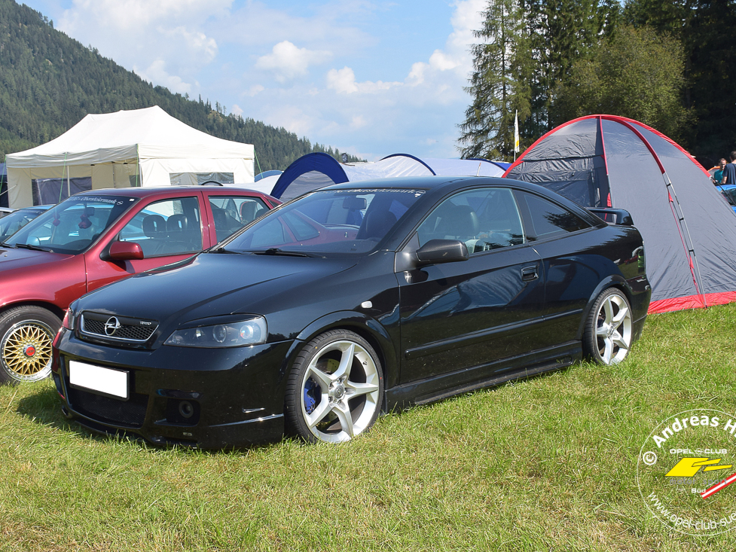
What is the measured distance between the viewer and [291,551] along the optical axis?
7.90ft

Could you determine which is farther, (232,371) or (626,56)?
(626,56)

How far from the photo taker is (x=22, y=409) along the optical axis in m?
4.12

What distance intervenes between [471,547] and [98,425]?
2.04 meters

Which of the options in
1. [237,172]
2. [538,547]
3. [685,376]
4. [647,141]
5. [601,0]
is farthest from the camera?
[601,0]

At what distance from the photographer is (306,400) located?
3.39m

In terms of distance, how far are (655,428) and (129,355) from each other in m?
2.76

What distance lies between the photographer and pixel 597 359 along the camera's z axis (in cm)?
479

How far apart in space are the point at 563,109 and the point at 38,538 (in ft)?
169

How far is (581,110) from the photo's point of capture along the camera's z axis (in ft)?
158

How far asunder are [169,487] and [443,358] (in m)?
1.66

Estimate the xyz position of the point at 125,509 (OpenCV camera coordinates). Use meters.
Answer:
(-0.99, 0.96, 2.71)

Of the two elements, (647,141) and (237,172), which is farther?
(237,172)

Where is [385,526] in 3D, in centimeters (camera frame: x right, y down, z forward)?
(7, 97, 257)

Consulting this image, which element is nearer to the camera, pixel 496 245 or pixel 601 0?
pixel 496 245

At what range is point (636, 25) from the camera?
57006mm

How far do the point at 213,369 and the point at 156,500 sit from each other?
604mm

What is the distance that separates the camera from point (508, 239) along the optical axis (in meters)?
4.34

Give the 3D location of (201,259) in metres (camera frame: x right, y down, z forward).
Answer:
(-1.05, -0.10, 4.20)

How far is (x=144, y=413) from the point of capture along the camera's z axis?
320cm

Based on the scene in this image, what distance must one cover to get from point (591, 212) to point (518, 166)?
300 cm

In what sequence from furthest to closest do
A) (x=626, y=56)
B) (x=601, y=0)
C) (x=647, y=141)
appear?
(x=601, y=0) → (x=626, y=56) → (x=647, y=141)

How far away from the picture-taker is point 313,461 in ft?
10.2
